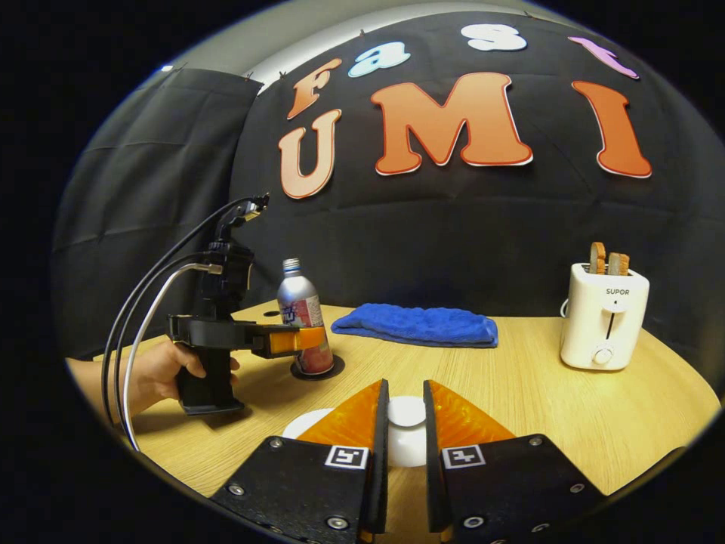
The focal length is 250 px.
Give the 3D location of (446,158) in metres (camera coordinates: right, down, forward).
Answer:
(0.180, -0.297, 0.469)

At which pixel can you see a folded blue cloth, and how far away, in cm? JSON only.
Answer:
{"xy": [417, 326], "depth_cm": 47.7}

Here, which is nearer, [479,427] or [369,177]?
[479,427]

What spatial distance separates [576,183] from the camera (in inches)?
12.01

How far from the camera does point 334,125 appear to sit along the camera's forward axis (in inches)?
25.57

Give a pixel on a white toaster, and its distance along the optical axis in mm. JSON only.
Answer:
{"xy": [603, 326], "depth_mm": 186}

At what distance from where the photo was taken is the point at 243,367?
39.2cm

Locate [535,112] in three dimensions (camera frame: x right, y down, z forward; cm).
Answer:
(34.5, -40.3, 30.5)

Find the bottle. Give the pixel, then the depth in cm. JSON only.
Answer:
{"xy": [303, 320], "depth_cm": 32.4}

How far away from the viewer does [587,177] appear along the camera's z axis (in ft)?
0.93

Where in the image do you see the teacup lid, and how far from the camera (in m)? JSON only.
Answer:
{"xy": [407, 412], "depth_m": 0.106}

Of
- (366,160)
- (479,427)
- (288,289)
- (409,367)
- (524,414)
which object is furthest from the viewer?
(366,160)

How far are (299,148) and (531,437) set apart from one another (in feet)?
3.17

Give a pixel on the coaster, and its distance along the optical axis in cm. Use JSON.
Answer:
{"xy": [337, 367], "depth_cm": 38.0}

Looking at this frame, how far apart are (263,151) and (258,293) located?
72.3cm

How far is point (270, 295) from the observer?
3.119 feet

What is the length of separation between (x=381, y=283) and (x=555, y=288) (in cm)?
44.4

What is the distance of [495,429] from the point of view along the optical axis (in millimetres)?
72

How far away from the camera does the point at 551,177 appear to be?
338mm

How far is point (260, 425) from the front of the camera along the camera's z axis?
0.23m

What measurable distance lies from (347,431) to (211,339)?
16.8 centimetres

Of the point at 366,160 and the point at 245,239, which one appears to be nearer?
the point at 366,160
